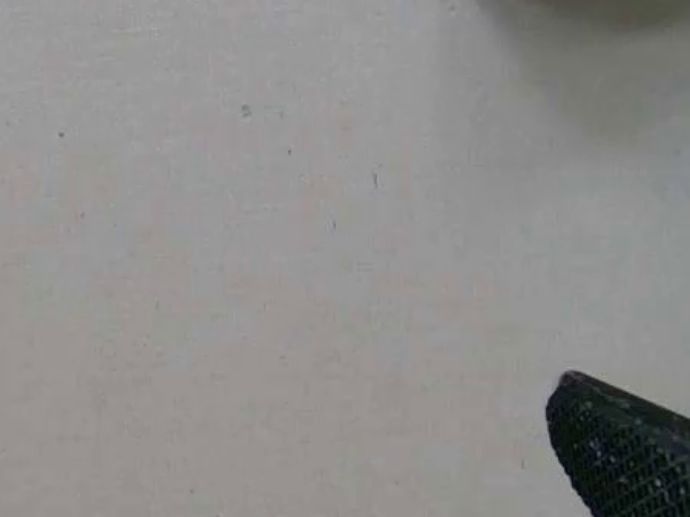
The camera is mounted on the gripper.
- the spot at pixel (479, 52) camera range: 46cm
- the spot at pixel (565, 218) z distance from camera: 49cm
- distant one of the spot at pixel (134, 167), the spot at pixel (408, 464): the spot at pixel (408, 464)
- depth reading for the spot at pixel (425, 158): 47cm
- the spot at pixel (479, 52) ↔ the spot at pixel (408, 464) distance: 21cm
